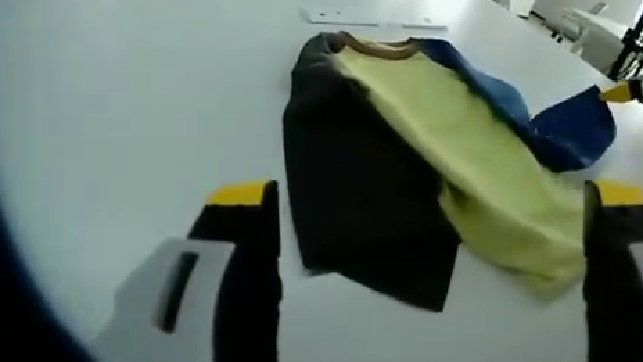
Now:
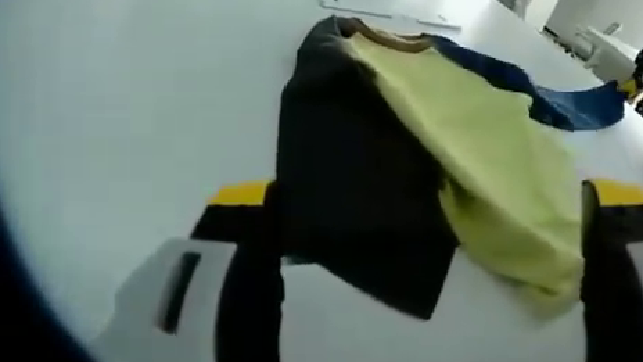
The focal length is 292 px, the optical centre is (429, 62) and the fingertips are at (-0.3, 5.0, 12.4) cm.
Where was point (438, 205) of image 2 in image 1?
[439, 208]
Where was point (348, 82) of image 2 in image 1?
[343, 99]
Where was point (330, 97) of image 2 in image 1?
[327, 115]
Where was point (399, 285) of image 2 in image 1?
[407, 282]
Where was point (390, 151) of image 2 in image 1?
[389, 163]
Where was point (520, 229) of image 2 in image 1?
[518, 225]
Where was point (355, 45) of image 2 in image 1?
[345, 60]
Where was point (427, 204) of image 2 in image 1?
[427, 207]
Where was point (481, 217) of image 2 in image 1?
[480, 216]
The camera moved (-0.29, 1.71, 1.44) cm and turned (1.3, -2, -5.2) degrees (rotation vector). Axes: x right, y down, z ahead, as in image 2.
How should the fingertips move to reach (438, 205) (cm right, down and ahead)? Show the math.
In image 1: (439, 208)
Lens distortion: too large to triangulate
Estimated depth ≈ 19.8 cm
Right of the camera ≈ 0.7 cm
Down from the camera ≈ 10.6 cm
From the fingertips = (right, down, depth) − fingertips = (0.7, 10.6, 19.8) − (-0.3, 5.0, 12.4) = (1.0, 5.6, 7.4) cm
Between the fingers? no
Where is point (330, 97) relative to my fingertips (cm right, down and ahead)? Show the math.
In image 1: (327, 115)
Lens distortion: too large to triangulate
Estimated depth ≈ 24.0 cm
Right of the camera ≈ -8.5 cm
Down from the camera ≈ 3.0 cm
From the fingertips = (right, down, depth) − fingertips = (-8.5, 3.0, 24.0) − (-0.3, 5.0, 12.4) = (-8.2, -2.0, 11.6) cm
Between the fingers? no
